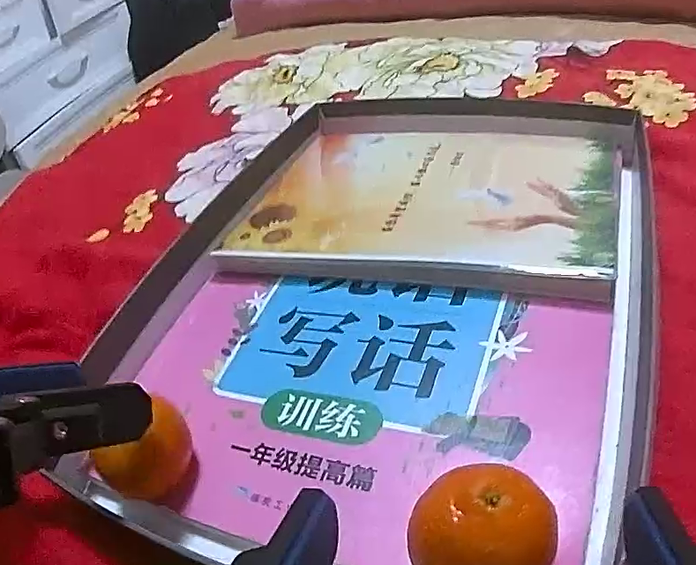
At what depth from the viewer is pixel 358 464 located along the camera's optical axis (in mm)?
182

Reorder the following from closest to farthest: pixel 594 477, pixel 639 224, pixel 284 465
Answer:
pixel 594 477 → pixel 284 465 → pixel 639 224

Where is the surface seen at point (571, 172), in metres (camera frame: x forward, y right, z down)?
(0.278, 0.120, -0.064)

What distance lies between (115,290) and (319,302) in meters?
0.142

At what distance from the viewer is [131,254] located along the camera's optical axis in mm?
326

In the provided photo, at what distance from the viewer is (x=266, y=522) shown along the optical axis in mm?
173

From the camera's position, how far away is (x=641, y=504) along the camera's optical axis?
88 millimetres

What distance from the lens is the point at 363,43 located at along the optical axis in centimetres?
51.6

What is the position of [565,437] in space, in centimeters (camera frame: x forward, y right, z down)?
(16.9, 7.3, 5.3)

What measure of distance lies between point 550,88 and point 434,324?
0.244 metres

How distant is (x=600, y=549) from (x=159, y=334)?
0.222 m

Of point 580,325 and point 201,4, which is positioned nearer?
point 580,325

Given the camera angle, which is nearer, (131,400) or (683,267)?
(131,400)

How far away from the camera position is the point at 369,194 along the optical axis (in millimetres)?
303

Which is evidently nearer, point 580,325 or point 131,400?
point 131,400

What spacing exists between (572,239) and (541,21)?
1.509ft

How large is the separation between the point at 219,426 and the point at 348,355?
0.201 ft

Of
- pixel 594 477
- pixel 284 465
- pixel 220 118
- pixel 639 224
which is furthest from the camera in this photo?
pixel 220 118

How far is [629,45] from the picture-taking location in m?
0.391

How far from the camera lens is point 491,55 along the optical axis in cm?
43.8

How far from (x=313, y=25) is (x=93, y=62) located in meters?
0.954

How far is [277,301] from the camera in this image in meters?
0.262

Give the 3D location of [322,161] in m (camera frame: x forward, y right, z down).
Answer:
(0.349, -0.019, -0.078)
